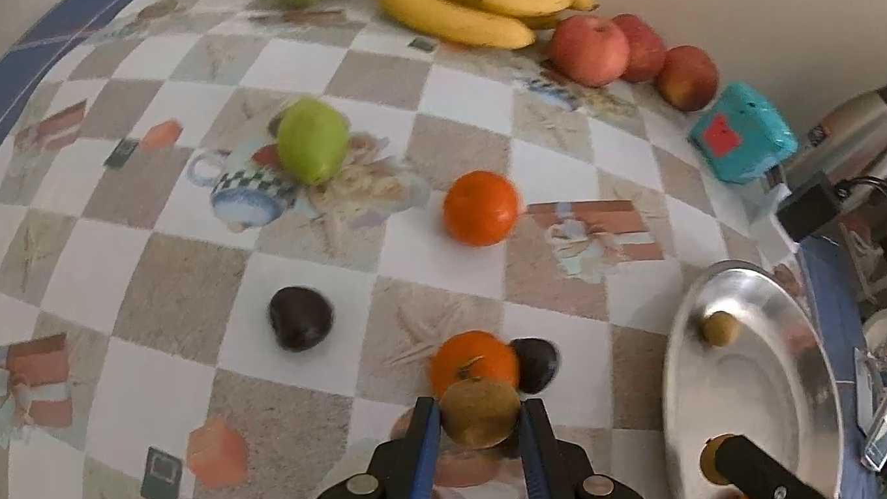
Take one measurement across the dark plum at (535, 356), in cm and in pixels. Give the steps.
True size ≈ 2.5 cm
Edges: (532, 337), (542, 390)
Apparent size = √((542 - 532)² + (390 - 337)²) = 54 px
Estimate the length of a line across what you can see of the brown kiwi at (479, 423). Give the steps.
True size ≈ 2.3 cm
Edges: (479, 379), (479, 449)
Apparent size = 449 - 379 = 70 px
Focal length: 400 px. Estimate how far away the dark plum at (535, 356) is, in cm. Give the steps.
Distance from the camera = focal length · true size / apparent size = 400 · 2.5 / 54 = 18.5 cm
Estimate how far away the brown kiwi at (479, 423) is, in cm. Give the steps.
Distance from the camera = focal length · true size / apparent size = 400 · 2.3 / 70 = 13.1 cm
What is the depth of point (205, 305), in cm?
16.1
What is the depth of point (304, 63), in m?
0.235
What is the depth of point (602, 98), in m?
0.324
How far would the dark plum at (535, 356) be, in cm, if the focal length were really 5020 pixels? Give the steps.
Distance from the camera = focal length · true size / apparent size = 5020 · 2.5 / 54 = 232.4 cm
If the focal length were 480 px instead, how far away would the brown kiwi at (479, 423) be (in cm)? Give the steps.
Distance from the camera = focal length · true size / apparent size = 480 · 2.3 / 70 = 15.8 cm
